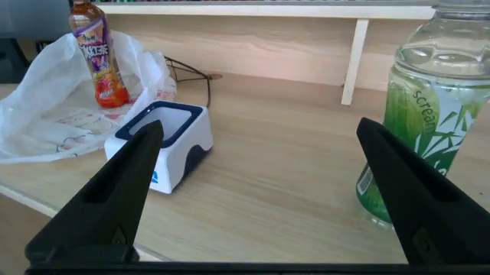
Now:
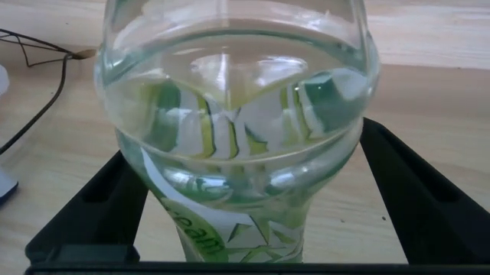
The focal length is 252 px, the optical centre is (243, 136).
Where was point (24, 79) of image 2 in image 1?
[180, 89]
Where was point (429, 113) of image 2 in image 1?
out of view
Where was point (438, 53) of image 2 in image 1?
out of view
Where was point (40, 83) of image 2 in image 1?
[192, 92]
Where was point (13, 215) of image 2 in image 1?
[212, 163]
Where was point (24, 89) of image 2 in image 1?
[183, 95]
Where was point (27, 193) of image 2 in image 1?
[215, 152]
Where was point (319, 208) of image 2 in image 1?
hidden
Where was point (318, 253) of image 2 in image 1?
hidden
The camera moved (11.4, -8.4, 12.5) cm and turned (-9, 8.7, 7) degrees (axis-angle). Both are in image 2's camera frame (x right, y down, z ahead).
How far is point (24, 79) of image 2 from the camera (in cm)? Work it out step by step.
In image 1: (180, 89)
Lens distortion: small
With the camera's turn undone = (180, 89) rotated by (9, -8.7, -7) degrees = (125, 54)
Disparity in x = 125 - 24 = 101 px
Pixels from centre = 125 - 243 = -118 px
Depth = (focal length * move right - pixels from centre * move ahead) / disparity = (252 * 11.4 - (-118) * 12.5) / 101 = (2872.8 - (-1475)) / 101 = 4347.8 / 101 = 43.0 cm
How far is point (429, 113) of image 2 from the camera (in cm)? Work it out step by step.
In image 1: out of view, so can't triangulate
Estimated depth ~ 30.9 cm
